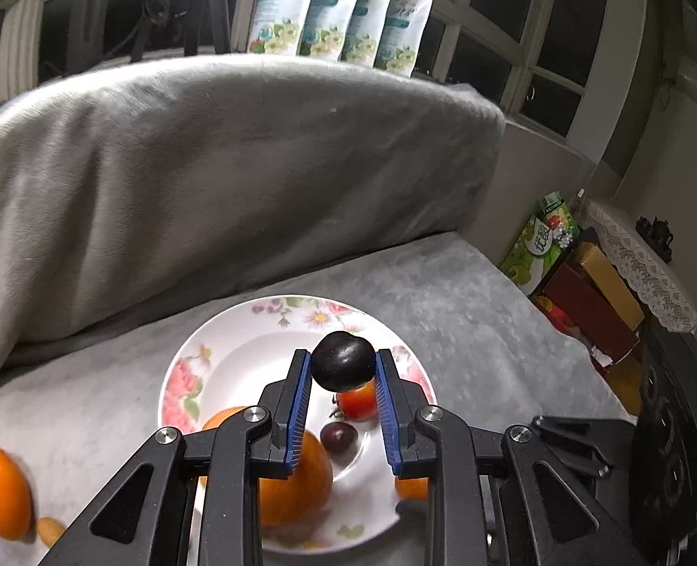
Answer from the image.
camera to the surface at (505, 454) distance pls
About 6.2 centimetres from the camera.
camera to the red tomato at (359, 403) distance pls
About 17.8 centimetres from the camera.
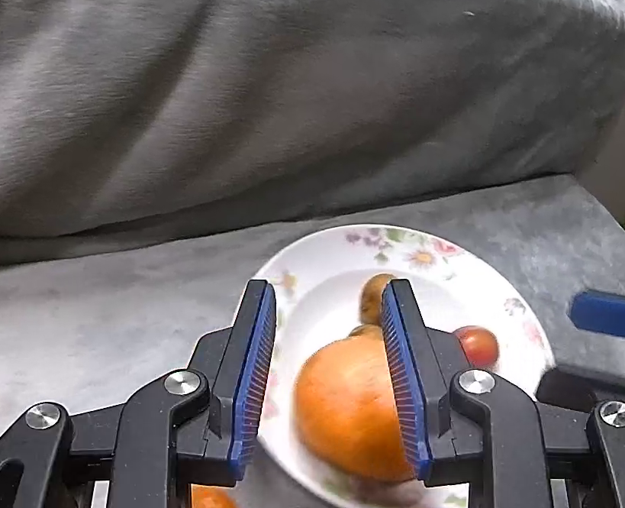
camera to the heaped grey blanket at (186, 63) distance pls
About 20.6 centimetres from the camera.
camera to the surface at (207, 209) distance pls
About 29.1 centimetres from the camera.
